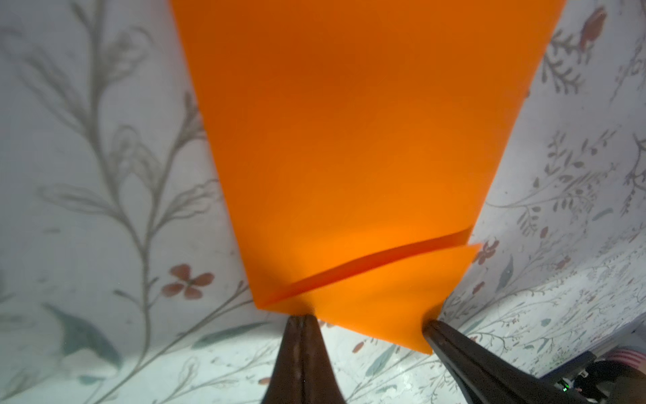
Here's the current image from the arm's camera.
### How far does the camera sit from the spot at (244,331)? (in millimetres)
89 millimetres

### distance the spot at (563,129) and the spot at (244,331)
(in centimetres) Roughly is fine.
16 centimetres

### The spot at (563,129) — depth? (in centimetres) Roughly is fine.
10 centimetres

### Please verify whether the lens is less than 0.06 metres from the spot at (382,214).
No

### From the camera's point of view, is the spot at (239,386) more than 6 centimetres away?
Yes

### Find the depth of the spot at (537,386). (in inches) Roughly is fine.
4 inches

